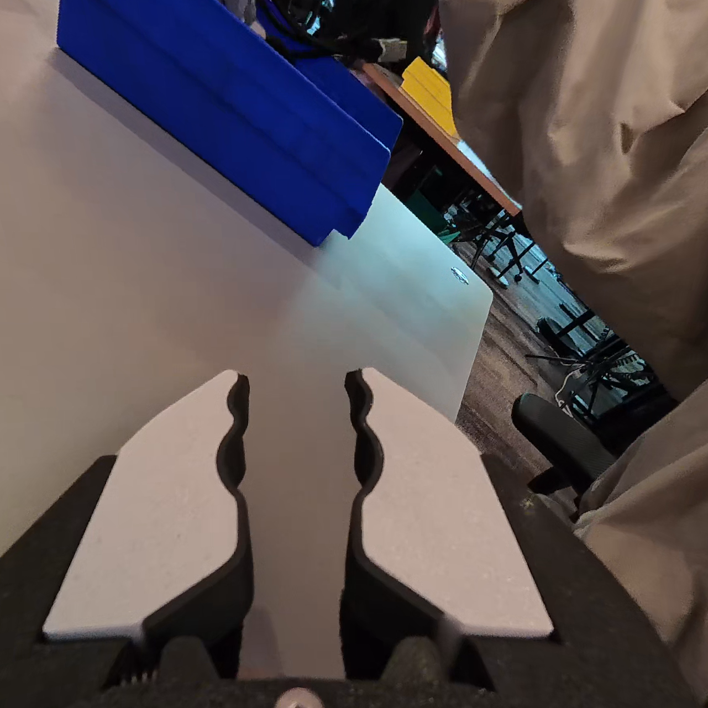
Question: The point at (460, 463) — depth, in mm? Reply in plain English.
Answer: Estimated at 91 mm.

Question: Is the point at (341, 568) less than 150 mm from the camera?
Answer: No.

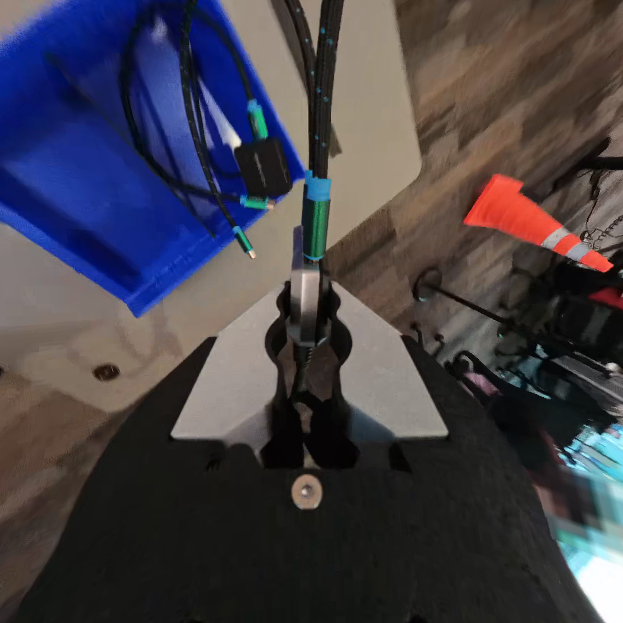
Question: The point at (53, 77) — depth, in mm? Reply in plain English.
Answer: Estimated at 250 mm.

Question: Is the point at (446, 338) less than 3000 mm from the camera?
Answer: Yes.

